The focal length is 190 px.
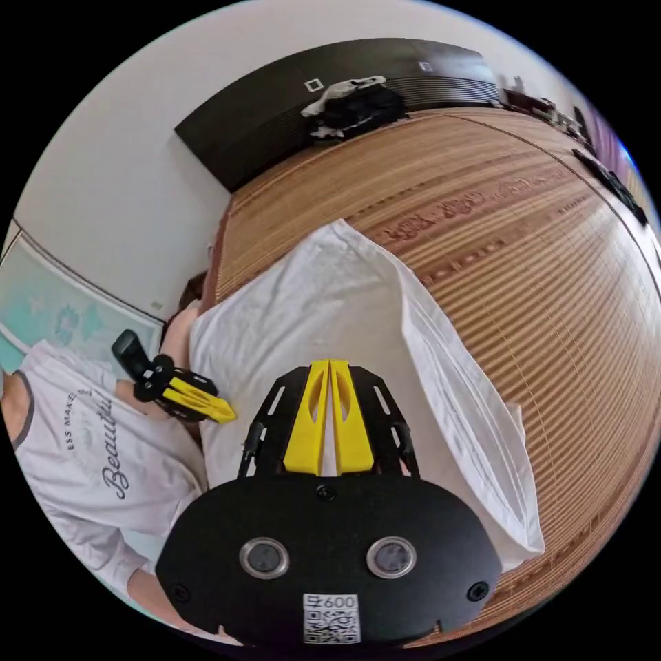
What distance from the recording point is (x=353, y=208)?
0.932 feet

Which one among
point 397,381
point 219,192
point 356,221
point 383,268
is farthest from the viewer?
point 219,192

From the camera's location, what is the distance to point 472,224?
0.590 ft

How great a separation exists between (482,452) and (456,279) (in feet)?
0.537

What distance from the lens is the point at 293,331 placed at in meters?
0.226

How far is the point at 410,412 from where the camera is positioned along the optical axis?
0.146 meters

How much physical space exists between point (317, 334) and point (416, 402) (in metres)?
0.121

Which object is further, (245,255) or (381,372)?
(245,255)

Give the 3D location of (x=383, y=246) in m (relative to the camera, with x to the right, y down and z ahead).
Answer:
(0.072, -0.117, 0.225)

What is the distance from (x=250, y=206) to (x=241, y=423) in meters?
0.641

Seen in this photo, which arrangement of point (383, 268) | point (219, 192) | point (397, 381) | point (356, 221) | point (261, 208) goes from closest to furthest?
point (397, 381)
point (383, 268)
point (356, 221)
point (261, 208)
point (219, 192)

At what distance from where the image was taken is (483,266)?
0.160m

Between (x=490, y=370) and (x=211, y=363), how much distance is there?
1.190 ft

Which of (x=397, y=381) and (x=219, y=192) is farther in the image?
(x=219, y=192)

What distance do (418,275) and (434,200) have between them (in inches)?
5.97

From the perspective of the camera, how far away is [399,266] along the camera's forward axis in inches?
7.66

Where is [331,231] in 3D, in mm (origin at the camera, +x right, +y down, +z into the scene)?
(6, -159, 265)

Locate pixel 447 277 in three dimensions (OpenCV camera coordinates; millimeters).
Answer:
(126, -64, 175)

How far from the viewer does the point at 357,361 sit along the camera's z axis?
18.2 cm

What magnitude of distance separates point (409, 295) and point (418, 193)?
0.207m

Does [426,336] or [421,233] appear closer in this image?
[426,336]

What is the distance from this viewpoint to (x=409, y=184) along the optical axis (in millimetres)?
254

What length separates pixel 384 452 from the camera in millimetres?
60
